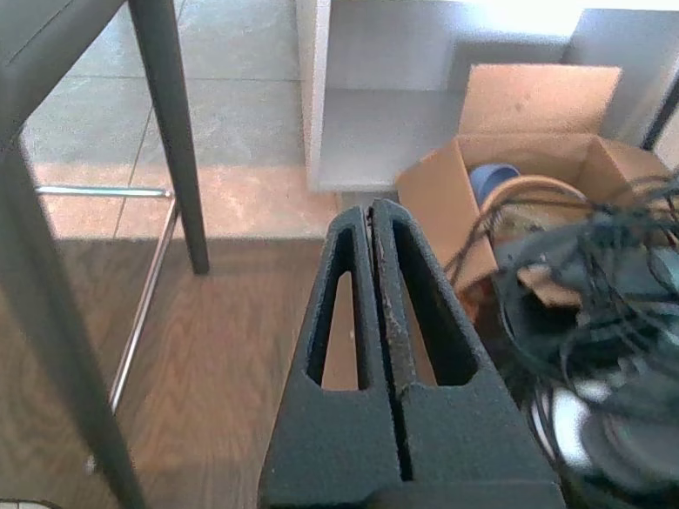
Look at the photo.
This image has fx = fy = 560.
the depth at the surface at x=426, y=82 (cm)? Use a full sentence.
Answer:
The surface at x=426, y=82 has a depth from the camera of 121.9 centimeters.
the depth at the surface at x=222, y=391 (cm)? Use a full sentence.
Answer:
The surface at x=222, y=391 has a depth from the camera of 83.1 centimeters.
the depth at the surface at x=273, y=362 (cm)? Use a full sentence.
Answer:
The surface at x=273, y=362 has a depth from the camera of 87.0 centimeters.
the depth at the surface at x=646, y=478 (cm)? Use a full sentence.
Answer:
The surface at x=646, y=478 has a depth from the camera of 47.4 centimeters.
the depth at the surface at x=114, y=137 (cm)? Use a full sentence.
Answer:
The surface at x=114, y=137 has a depth from the camera of 125.1 centimeters.
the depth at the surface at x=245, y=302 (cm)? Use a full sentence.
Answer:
The surface at x=245, y=302 has a depth from the camera of 94.8 centimeters.
